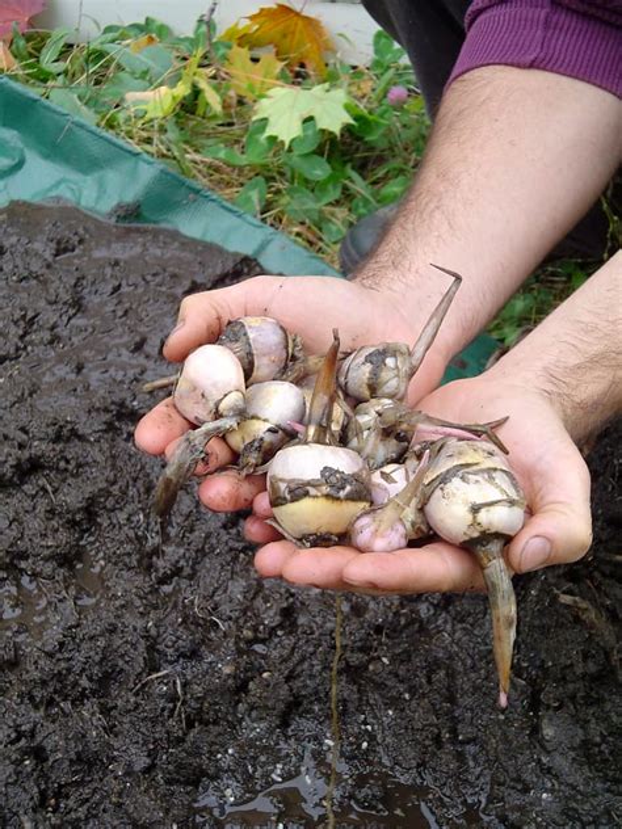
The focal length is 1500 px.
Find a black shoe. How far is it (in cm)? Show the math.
Location: (567, 248)
Edge pixels: (341, 243), (606, 238)
Apparent size = sqrt((606 - 341)^2 + (243 - 238)^2) = 265 px
Physical size: about 19.0 cm
Distance from the camera = focal length * physical size / apparent size = 1500 * 19.0 / 265 = 107.5 cm
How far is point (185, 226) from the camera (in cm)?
108.0
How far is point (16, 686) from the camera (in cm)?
78.1
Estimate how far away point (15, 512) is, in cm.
84.7
